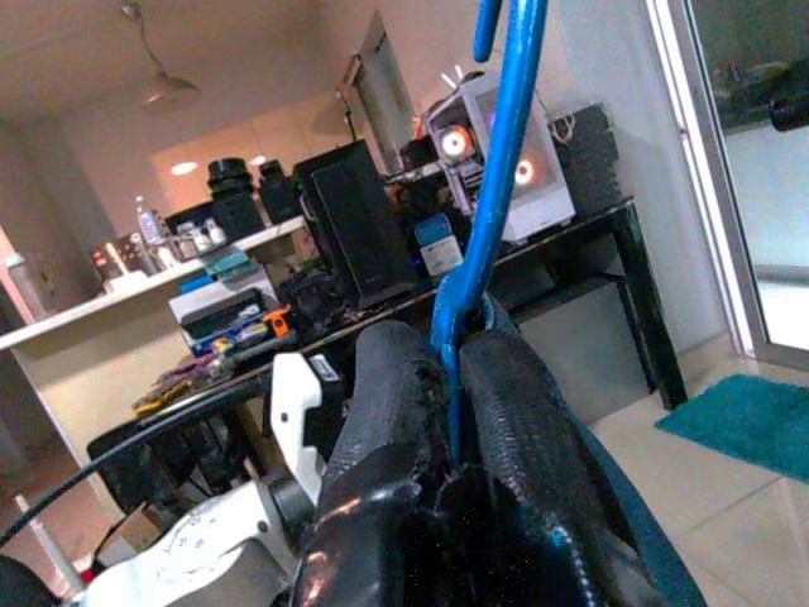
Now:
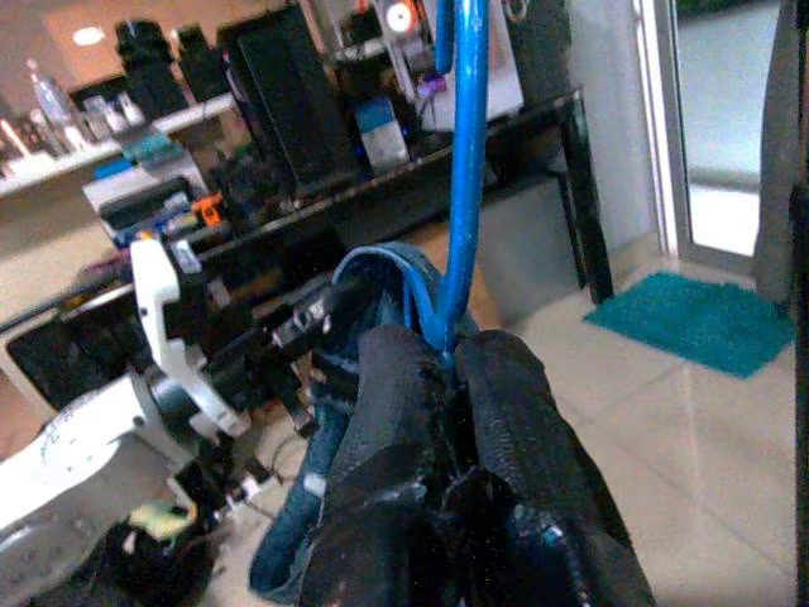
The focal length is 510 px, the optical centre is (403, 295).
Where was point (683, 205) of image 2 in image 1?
[753, 302]
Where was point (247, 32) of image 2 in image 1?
[319, 165]
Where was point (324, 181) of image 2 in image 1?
[385, 293]
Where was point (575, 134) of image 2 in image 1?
[631, 239]
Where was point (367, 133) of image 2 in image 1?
[426, 247]
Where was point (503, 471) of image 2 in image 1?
on the gripper
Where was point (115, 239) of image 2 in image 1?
[193, 348]
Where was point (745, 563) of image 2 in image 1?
out of view
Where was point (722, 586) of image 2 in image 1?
out of view
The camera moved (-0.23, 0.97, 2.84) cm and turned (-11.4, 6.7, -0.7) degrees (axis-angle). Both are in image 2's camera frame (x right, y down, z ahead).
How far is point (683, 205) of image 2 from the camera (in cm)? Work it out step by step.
In image 1: (753, 302)
Lens distortion: small
With the camera's turn undone = (753, 302) rotated by (11.4, -6.7, 0.7) degrees = (676, 206)
Shift in x = 676 - 683 = -7 px, too small to triangulate
Depth ≈ 160.6 cm
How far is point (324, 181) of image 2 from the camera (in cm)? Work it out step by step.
In image 1: (385, 293)
Lens distortion: small
With the camera's turn undone = (385, 293) rotated by (11.4, -6.7, 0.7) degrees = (324, 189)
Shift in y = 189 - 181 = 8 px, too small to triangulate
Depth ≈ 121.5 cm
